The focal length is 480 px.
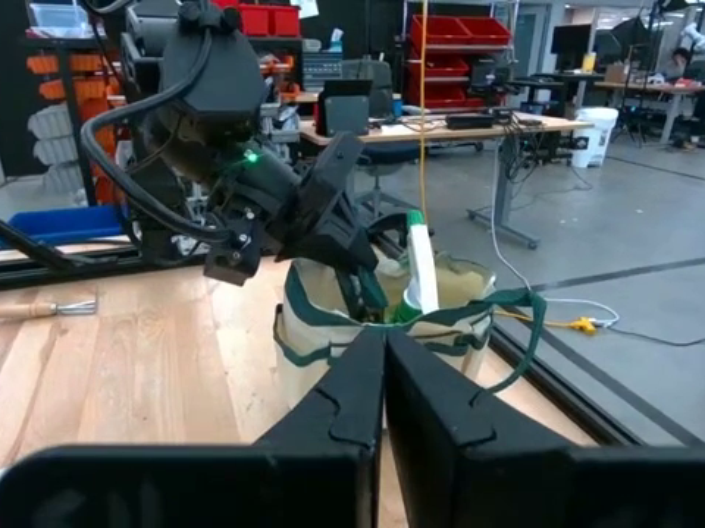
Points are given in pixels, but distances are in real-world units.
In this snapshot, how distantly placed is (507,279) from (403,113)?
4.497 ft

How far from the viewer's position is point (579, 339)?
7.002ft

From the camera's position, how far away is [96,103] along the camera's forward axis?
2350 millimetres

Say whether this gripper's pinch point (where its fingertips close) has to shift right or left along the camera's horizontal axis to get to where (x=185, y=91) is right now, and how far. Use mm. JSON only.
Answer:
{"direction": "left", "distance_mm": 108}

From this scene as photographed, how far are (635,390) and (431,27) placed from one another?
4142 millimetres

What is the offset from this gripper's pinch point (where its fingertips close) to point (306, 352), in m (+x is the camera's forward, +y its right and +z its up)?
(0.265, -0.043, -0.051)

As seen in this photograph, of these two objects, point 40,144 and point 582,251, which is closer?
point 40,144

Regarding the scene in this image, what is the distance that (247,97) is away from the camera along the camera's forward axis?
0.303 m

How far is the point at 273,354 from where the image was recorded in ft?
1.788

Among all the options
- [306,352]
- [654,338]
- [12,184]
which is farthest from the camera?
[12,184]

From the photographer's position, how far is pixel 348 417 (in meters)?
0.064

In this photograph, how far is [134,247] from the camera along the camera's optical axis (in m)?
0.785

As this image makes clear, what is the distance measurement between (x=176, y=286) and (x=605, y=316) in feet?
7.259

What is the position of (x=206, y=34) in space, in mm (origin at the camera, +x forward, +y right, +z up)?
(296, -93, 146)

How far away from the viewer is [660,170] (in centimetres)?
498.5

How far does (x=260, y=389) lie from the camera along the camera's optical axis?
0.487 metres

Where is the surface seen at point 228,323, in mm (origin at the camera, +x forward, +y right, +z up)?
(603, -161, -76)

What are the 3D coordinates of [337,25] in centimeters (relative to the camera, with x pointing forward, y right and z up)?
(481.4, -16.5, 243.8)

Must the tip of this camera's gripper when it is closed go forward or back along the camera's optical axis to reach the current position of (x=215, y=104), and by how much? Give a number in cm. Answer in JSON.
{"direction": "forward", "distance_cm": 18.4}

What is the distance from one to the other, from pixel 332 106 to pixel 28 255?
5.991ft

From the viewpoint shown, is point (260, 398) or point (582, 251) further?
point (582, 251)

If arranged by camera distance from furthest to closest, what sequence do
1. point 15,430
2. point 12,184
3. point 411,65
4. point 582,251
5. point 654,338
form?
point 411,65 > point 12,184 > point 582,251 > point 654,338 > point 15,430

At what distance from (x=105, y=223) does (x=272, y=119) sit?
0.958 metres

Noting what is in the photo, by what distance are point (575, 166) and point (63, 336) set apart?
536.0 centimetres

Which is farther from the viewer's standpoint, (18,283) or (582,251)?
(582,251)

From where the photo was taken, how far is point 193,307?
0.640 m

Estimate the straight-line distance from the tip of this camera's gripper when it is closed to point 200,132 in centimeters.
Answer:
25.9
